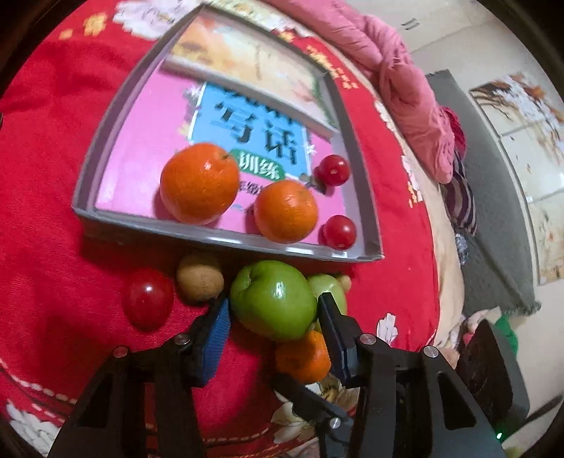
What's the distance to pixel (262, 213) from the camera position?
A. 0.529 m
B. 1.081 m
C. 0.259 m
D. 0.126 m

D

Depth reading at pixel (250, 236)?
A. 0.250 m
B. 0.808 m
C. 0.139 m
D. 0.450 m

C

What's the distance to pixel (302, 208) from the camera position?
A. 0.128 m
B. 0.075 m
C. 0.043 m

A

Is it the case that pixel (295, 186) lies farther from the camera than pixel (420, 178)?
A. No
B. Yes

A

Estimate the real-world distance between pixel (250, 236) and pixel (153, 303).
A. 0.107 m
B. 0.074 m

B

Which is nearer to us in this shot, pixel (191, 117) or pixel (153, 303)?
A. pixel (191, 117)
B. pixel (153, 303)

B

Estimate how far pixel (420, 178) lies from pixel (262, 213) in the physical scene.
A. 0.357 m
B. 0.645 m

B

